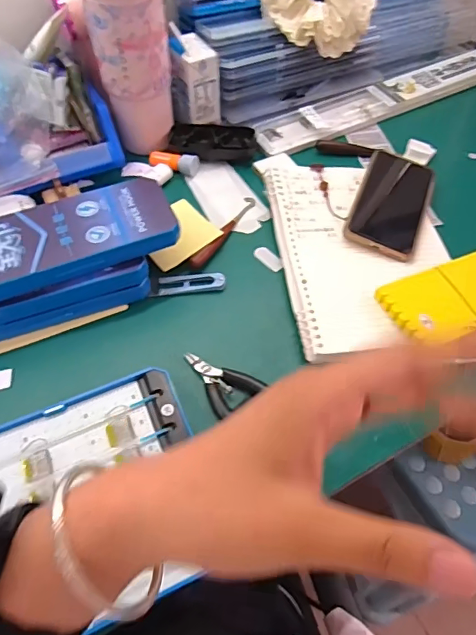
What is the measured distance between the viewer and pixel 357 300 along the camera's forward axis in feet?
1.54

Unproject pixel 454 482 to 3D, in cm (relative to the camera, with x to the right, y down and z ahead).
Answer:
(30.9, 23.4, 66.8)

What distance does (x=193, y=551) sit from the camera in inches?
6.95

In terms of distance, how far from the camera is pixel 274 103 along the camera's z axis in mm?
671

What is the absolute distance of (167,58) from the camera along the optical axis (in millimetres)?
547

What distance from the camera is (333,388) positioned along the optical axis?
0.18m

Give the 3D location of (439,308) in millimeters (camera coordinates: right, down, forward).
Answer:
(198, -9, 457)

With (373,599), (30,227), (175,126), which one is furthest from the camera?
(373,599)

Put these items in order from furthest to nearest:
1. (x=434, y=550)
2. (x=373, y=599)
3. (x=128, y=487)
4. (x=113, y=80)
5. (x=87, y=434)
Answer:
(x=373, y=599)
(x=113, y=80)
(x=87, y=434)
(x=128, y=487)
(x=434, y=550)

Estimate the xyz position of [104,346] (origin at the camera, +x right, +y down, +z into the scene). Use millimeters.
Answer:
(-137, 30, 495)

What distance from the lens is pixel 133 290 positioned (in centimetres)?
48.4

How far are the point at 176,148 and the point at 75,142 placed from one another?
12.4 centimetres

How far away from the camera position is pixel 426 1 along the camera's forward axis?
713mm

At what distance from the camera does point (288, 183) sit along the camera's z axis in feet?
1.83

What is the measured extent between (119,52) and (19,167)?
0.553 feet

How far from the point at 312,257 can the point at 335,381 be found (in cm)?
33.5

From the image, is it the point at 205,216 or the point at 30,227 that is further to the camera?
the point at 205,216

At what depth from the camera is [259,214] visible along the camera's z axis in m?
0.57

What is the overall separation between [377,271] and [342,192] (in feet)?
0.41

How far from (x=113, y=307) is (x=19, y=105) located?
243 millimetres

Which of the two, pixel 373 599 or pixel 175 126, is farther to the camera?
pixel 373 599

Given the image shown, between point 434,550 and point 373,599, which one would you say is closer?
point 434,550

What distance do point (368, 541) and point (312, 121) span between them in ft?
1.96
